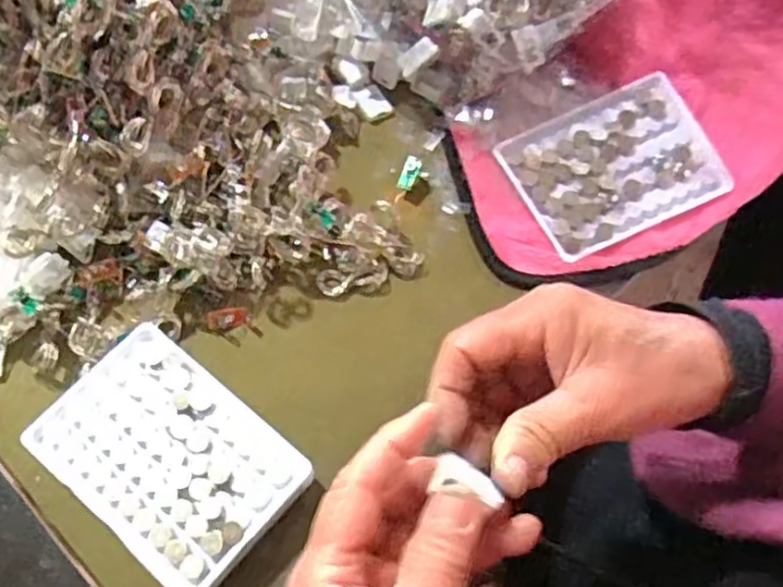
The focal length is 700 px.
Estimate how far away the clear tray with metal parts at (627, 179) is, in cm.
45.7
